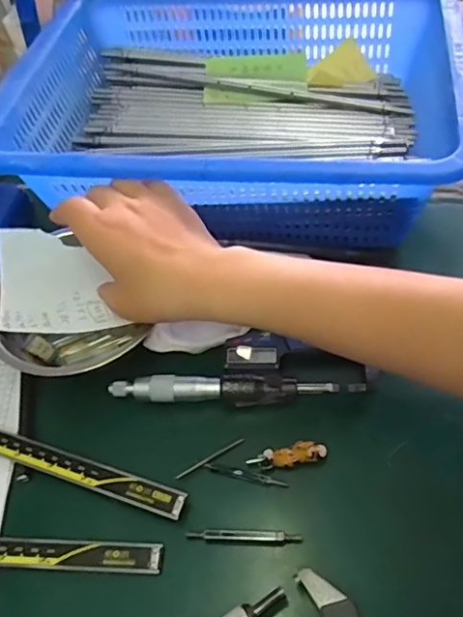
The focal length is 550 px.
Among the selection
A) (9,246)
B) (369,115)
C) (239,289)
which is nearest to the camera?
(239,289)

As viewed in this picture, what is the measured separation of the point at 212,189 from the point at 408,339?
18.2 centimetres

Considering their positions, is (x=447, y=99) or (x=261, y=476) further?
(x=447, y=99)

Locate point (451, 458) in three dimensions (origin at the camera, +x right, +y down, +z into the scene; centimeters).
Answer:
(13.9, 9.5, 33.7)

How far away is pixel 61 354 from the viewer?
1.319 ft

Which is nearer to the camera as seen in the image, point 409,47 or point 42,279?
point 42,279

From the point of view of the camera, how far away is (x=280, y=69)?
0.52 m

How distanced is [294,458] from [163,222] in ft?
0.55

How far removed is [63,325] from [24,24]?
1.020 ft

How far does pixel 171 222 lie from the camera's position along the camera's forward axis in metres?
0.35

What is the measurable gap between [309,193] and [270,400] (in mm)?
146

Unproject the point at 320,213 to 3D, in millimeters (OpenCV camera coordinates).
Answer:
(66, -70, 408)

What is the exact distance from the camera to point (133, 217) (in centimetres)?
34.3

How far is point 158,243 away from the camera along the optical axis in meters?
0.33

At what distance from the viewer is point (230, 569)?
32.2 centimetres

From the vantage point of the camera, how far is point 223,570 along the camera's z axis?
0.32 metres

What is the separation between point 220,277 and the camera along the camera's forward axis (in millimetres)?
322

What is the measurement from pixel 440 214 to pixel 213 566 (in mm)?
323

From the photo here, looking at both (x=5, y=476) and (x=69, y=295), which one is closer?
(x=5, y=476)

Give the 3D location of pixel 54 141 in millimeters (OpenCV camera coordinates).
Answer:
(-147, -139, 478)

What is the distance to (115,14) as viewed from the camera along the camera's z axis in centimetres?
53.4

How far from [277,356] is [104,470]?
0.442ft

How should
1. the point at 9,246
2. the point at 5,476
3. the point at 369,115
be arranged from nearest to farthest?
the point at 5,476 → the point at 9,246 → the point at 369,115
